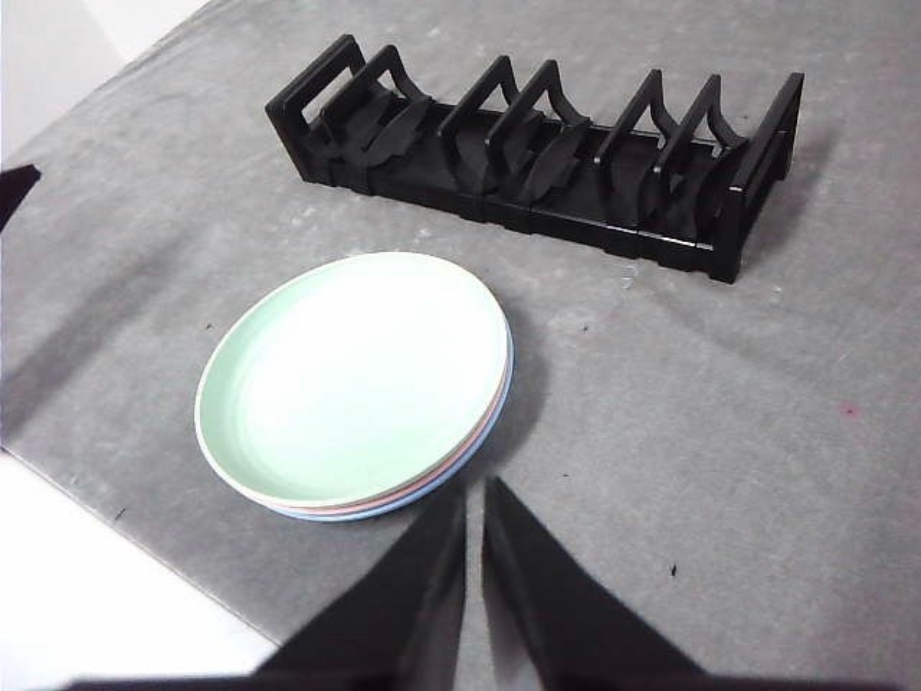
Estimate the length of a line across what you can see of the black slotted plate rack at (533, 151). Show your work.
Physical size ≈ 41.2 cm
Opposite edges: (280, 137), (783, 179)
Size in pixels = sqrt((783 - 280)^2 + (179 - 137)^2) = 505 px
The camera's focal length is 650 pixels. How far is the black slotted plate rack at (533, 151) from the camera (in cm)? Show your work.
Distance from the camera = focal length * physical size / size in pixels = 650 * 41.2 / 505 = 53.0 cm
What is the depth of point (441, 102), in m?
0.641
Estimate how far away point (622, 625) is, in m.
0.074
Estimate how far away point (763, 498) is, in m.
0.338
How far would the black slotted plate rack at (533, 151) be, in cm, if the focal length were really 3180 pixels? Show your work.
Distance from the camera = focal length * physical size / size in pixels = 3180 * 41.2 / 505 = 259.4 cm
